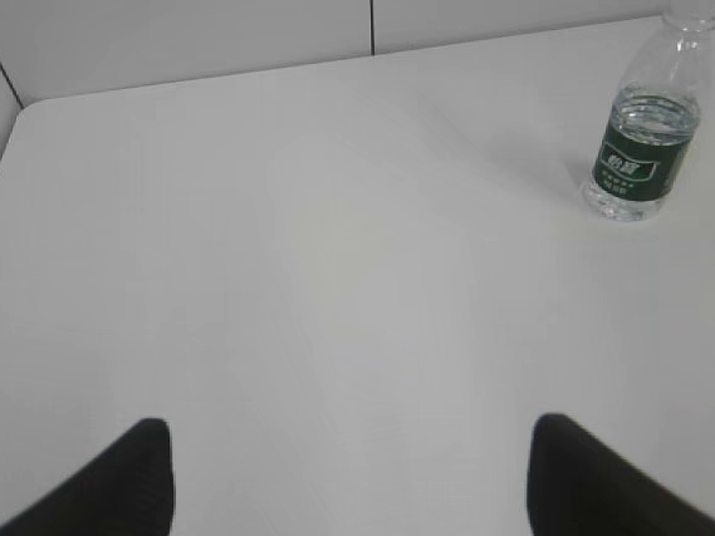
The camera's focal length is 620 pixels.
Operator: Quick sanity check: is the bottle closer than 8 inches to the end effector tips?
Robot: nope
